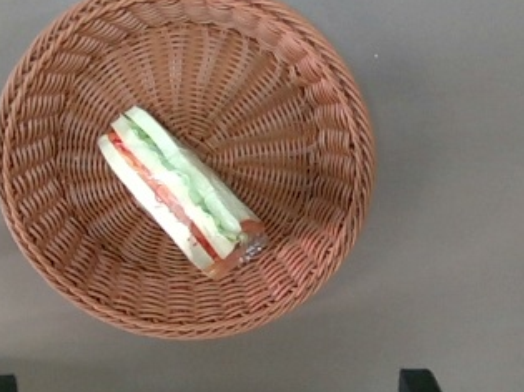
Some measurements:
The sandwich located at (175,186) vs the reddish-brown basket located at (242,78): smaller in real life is the sandwich.
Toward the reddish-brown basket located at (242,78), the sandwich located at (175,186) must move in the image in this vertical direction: up.
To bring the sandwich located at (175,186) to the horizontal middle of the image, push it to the right.
